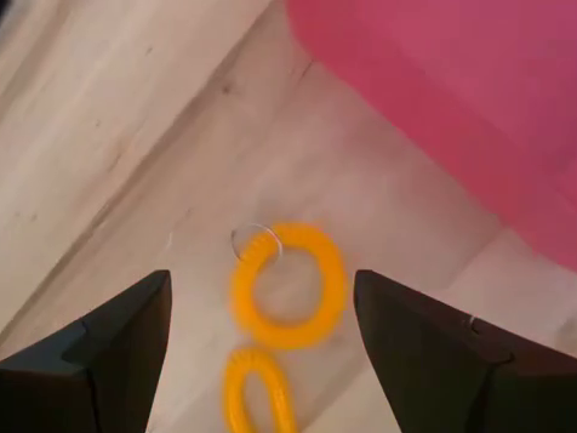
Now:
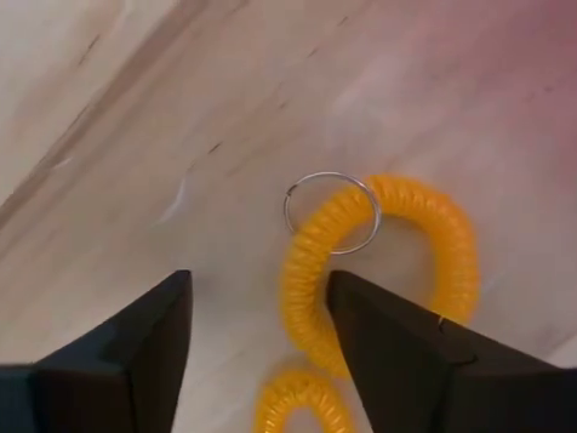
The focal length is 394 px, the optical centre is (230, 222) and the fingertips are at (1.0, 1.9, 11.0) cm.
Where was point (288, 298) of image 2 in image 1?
[236, 300]
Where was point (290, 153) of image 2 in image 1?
[231, 213]
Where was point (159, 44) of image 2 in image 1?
[154, 156]
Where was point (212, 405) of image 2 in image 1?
[194, 380]
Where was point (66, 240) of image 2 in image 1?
[103, 272]
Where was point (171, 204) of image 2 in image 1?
[164, 246]
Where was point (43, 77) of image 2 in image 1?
[89, 178]
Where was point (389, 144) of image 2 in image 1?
[288, 205]
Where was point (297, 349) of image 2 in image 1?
[246, 335]
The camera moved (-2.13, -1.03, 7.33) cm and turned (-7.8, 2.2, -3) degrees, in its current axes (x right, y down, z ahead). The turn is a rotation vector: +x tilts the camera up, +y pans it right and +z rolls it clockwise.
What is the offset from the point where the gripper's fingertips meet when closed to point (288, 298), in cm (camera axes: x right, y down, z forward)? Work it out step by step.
In image 1: (236, 300)
Lens distortion: small
Corrected for the turn = (236, 300) rotated by (7.8, -2.2, 3) degrees = (218, 245)
Parallax in x = 218 - 288 = -70 px
Pixels from centre = 218 - 230 = -12 px
Depth = (focal length * move right - pixels from centre * move ahead) / parallax = (394 * (-2.13) - (-12) * 7.33) / (-70) = (-839.22 - (-87.96)) / (-70) = -751.26 / (-70) = 10.7 cm
Right of the camera = (x - centre x) * depth / focal length = (288 - 230) * 10.7 / 394 = 1.6 cm
Down from the camera = (y - centre y) * depth / focal length = (298 - 222) * 10.7 / 394 = 2.1 cm
From the fingertips = (right, down, depth) - fingertips = (1.6, 2.1, 10.7) - (1.0, 1.9, 11.0) = (0.6, 0.2, -0.3) cm
Is that point where the fingertips would close? yes
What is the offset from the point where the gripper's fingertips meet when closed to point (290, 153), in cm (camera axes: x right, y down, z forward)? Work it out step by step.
In image 1: (231, 213)
Lens distortion: small
Corrected for the turn = (231, 213) rotated by (7.8, -2.2, 3) degrees = (218, 158)
Parallax in x = 218 - 290 = -72 px
Pixels from centre = 218 - 230 = -12 px
Depth = (focal length * move right - pixels from centre * move ahead) / parallax = (394 * (-2.13) - (-12) * 7.33) / (-72) = (-839.22 - (-87.96)) / (-72) = -751.26 / (-72) = 10.4 cm
Right of the camera = (x - centre x) * depth / focal length = (290 - 230) * 10.4 / 394 = 1.6 cm
Down from the camera = (y - centre y) * depth / focal length = (153 - 222) * 10.4 / 394 = -1.8 cm
From the fingertips = (right, down, depth) - fingertips = (1.6, -1.8, 10.4) - (1.0, 1.9, 11.0) = (0.6, -3.7, -0.6) cm
Is that point where the fingertips would close? no
